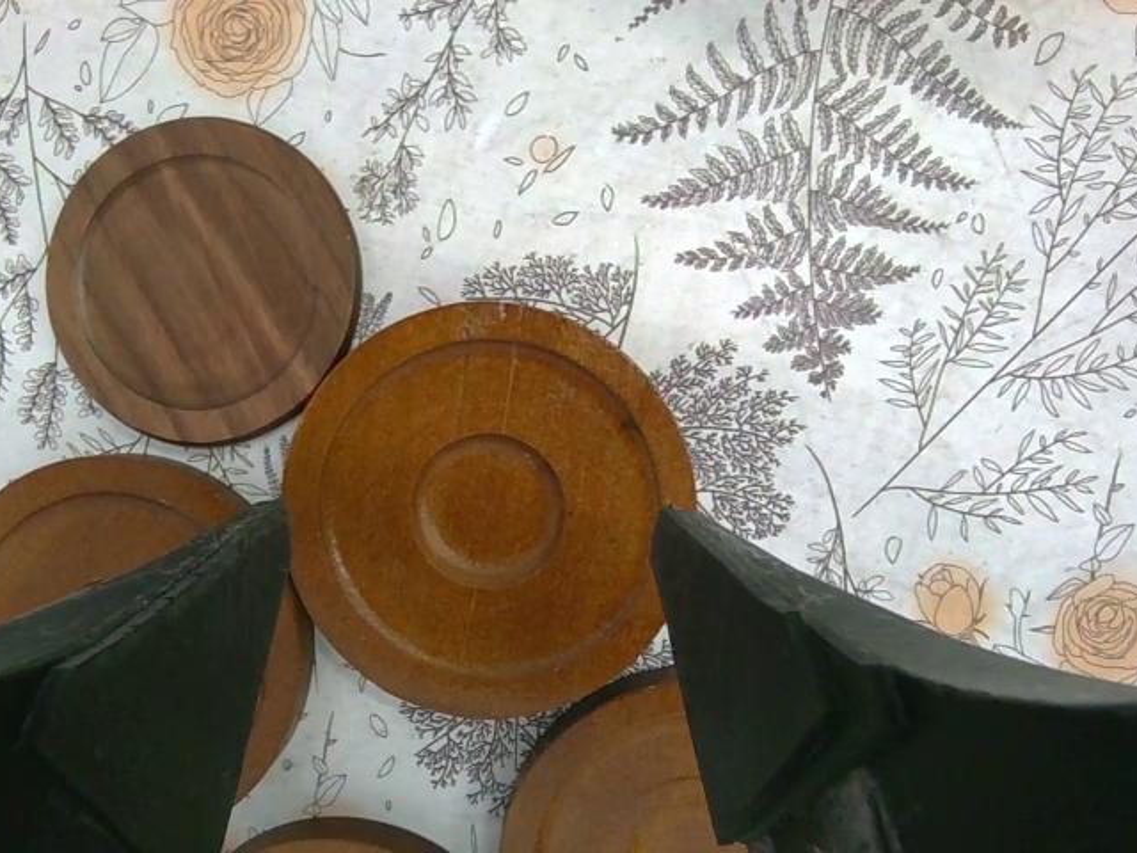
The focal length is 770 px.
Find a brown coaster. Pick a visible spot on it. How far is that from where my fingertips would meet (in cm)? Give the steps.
Where the fingertips would meet: pixel (470, 531), depth ≈ 14.9 cm
Brown coaster: pixel (203, 249), depth ≈ 20.9 cm
Forward = object depth - fingertip depth = 20.9 - 14.9 = 6.0 cm
Right of the fingertips ≈ -7.4 cm
Down from the fingertips ≈ -6.9 cm
Distance = sqrt(forward^2 + right^2 + down^2) = sqrt(6.0^2 + (-7.4)^2 + (-6.9)^2) = 11.8 cm
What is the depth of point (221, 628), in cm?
11.2
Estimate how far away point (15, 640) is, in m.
0.080
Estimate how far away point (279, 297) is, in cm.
20.7
